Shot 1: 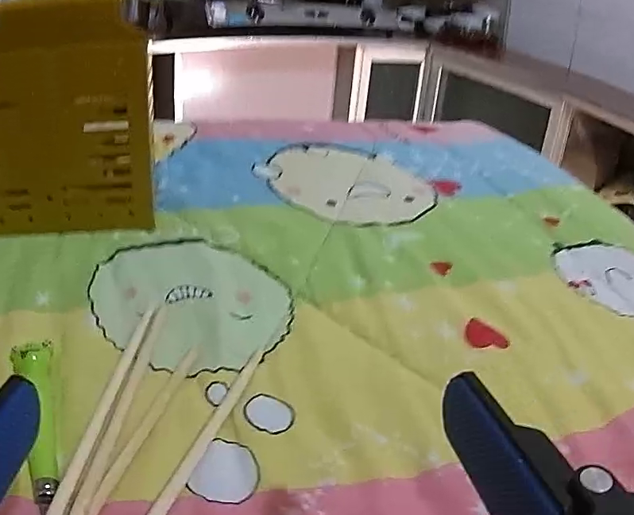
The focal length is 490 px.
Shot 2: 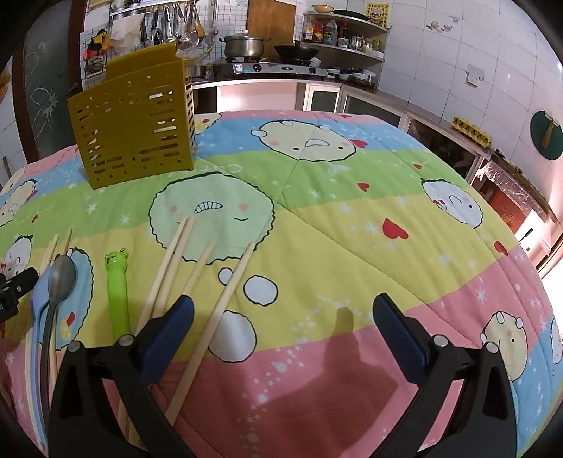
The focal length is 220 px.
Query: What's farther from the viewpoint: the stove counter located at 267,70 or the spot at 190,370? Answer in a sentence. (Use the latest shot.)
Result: Depth comparison of the stove counter located at 267,70 and the spot at 190,370: the farther is the stove counter located at 267,70.
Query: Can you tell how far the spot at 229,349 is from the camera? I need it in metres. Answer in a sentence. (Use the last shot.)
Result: Measured from the camera, the spot at 229,349 is 0.107 meters away.
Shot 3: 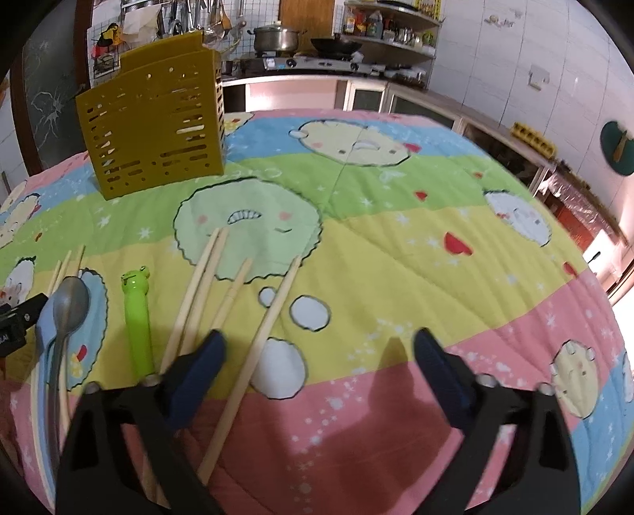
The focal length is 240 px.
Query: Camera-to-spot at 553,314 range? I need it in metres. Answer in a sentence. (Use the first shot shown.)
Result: The depth of the spot at 553,314 is 0.278 meters.
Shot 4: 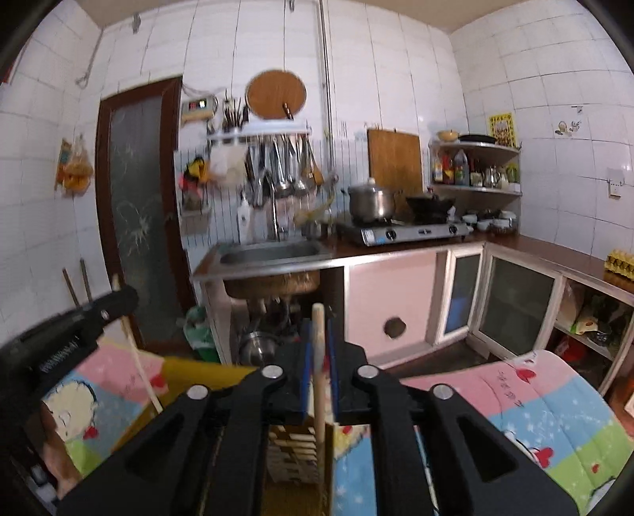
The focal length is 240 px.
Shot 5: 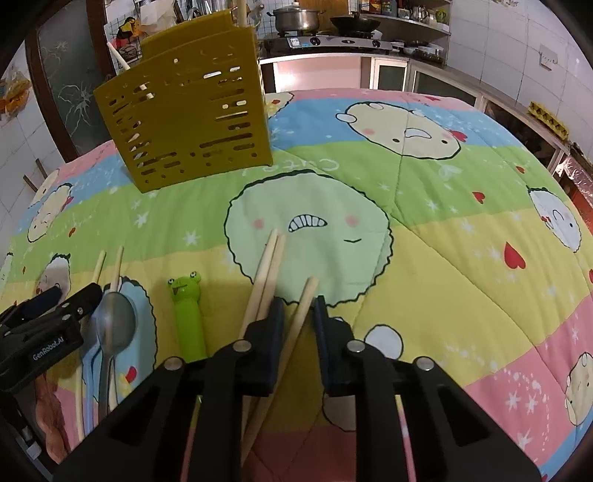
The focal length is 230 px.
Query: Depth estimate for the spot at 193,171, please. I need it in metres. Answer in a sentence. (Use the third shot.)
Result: The camera sees the spot at 193,171 at a depth of 0.212 meters.
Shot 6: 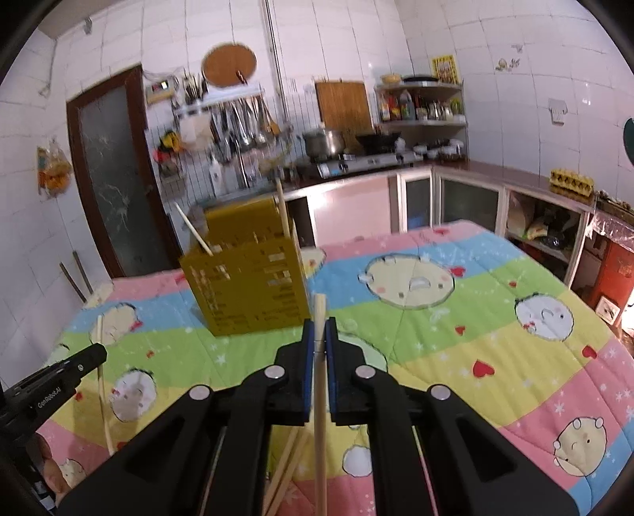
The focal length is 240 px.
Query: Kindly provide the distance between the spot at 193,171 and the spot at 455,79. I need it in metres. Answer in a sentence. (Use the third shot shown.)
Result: As the crow flies, the spot at 193,171 to the spot at 455,79 is 1.990 meters.
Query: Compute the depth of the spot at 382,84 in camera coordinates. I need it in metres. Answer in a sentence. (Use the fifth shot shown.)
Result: The depth of the spot at 382,84 is 1.077 meters.
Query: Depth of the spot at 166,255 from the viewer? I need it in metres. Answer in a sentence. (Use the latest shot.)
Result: The range from the camera to the spot at 166,255 is 1.495 meters.
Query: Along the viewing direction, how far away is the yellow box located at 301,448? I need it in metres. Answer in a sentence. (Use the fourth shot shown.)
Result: Along the camera's viewing axis, the yellow box located at 301,448 is 0.140 meters out.
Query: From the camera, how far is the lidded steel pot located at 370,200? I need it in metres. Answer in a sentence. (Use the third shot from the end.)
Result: The scene depth at the lidded steel pot located at 370,200 is 1.153 meters.
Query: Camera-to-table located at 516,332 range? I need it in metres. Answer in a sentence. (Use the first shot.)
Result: The distance from the camera to the table located at 516,332 is 0.264 meters.
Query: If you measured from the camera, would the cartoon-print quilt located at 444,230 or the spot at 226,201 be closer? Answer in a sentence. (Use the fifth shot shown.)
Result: Measured from the camera, the closer of the cartoon-print quilt located at 444,230 and the spot at 226,201 is the cartoon-print quilt located at 444,230.
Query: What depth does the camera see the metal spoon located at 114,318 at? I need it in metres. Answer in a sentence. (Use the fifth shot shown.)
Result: Measured from the camera, the metal spoon located at 114,318 is 0.107 meters away.
